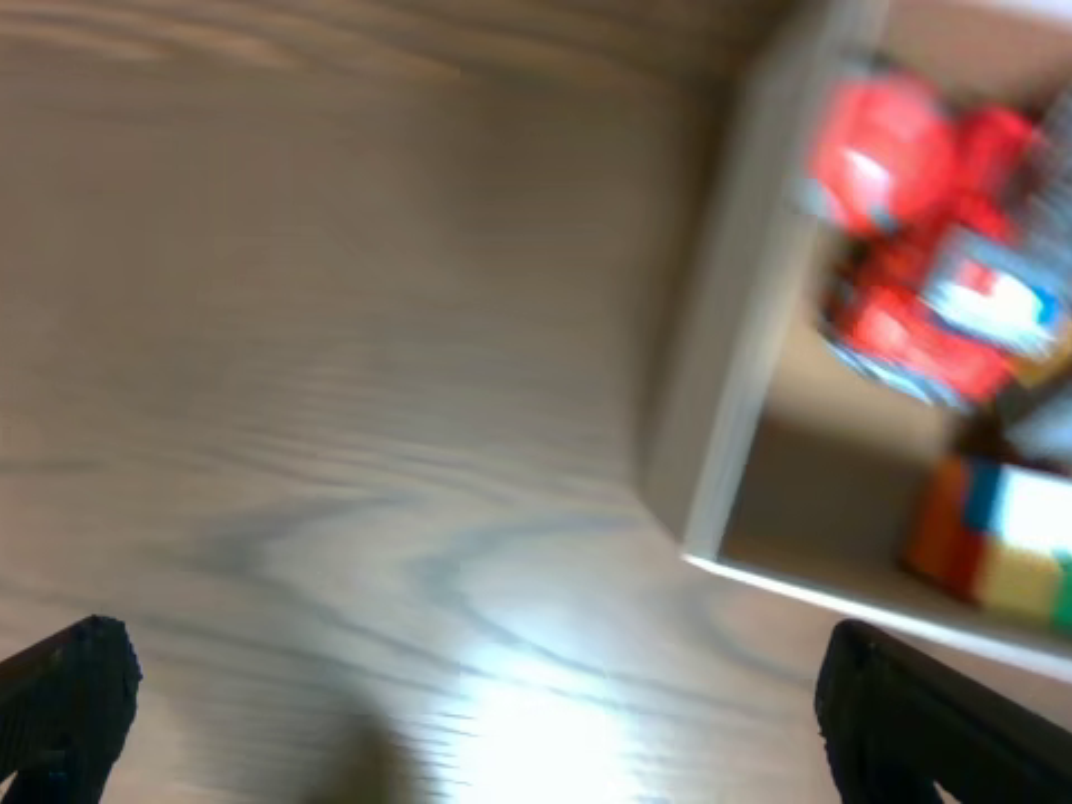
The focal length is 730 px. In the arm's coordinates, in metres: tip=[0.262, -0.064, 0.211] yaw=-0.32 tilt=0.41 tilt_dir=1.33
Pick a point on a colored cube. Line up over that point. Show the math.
Colored cube: at (1032, 539)
Going straight down, the gripper lands at: (481, 457)
Offset right in the image ≈ 0.197 m
Offset up in the image ≈ -0.021 m
Image right, in the arm's axes = (cos(yaw), sin(yaw)) = (cos(-0.32), sin(-0.32)) = (0.949, -0.315)
Image up, in the arm's axes = (-sin(yaw), cos(yaw)) = (0.315, 0.949)
Move = offset right × image right + offset up × image up = 0.197 × (0.949, -0.315) + (-0.021) × (0.315, 0.949) = (0.180, -0.082) m
New position = tip + move = (0.262, -0.064) + (0.180, -0.082) = (0.442, -0.146) m
Distance to move = √(0.180² + (-0.082)²) = 0.198 m
Already lined up (within 0.02 m)? 0.198 ≥ 0.02, so no
